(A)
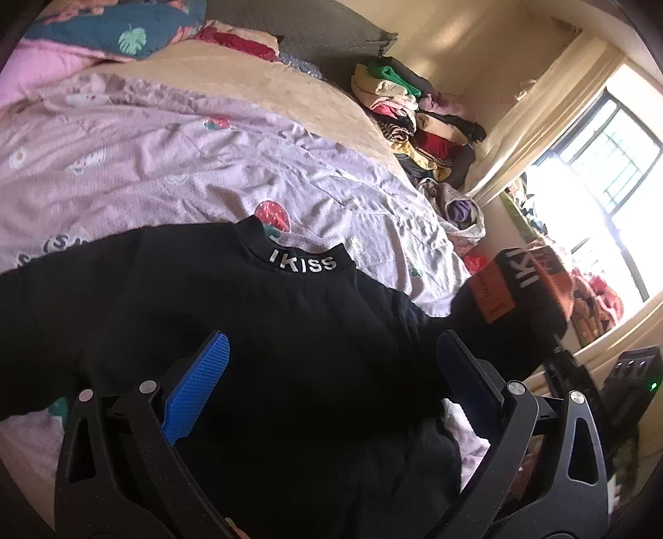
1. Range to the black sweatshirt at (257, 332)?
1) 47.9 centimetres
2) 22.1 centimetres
2)
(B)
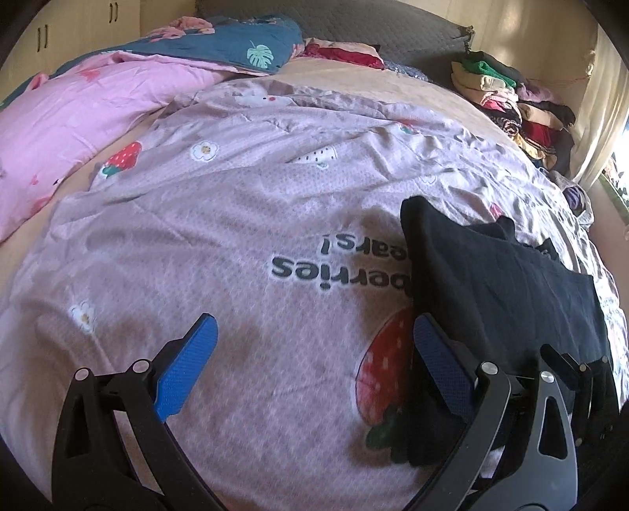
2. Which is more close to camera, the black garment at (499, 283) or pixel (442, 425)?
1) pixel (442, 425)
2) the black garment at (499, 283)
1)
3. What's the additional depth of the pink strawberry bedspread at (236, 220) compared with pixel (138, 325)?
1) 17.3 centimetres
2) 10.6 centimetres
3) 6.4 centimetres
3)
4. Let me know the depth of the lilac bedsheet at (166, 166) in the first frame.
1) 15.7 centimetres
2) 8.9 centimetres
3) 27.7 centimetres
3)
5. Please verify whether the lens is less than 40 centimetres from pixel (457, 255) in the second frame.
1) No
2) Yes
2)
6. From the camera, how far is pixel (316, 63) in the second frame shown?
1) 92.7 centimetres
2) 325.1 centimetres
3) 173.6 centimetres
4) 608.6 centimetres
1)
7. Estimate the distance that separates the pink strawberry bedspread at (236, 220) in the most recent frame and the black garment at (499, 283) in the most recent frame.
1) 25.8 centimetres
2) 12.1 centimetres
1)
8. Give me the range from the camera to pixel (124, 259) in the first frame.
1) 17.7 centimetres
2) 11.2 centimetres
1)
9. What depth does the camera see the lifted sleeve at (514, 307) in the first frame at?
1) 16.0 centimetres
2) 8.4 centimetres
1)
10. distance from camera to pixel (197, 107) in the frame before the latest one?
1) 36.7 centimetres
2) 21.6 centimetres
1)
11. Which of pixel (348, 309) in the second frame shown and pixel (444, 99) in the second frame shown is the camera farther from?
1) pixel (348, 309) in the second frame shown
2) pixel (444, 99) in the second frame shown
2)
